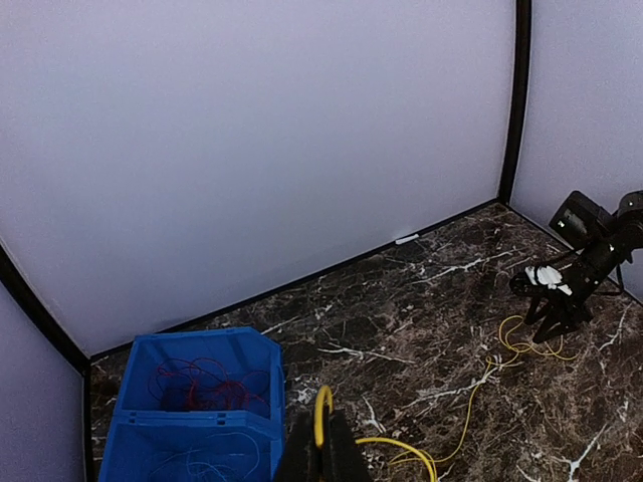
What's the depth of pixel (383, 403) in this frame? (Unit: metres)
Pixel (383, 403) sits about 0.490 m away.

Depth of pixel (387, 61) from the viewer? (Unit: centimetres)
57.3 cm from the camera.

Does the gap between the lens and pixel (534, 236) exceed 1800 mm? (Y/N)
N

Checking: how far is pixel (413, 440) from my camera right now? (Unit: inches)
The camera is 17.0 in from pixel (413, 440).

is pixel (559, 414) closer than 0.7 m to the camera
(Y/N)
Y

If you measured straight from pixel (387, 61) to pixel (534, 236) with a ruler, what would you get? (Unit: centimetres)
Roughly 55.3 cm.

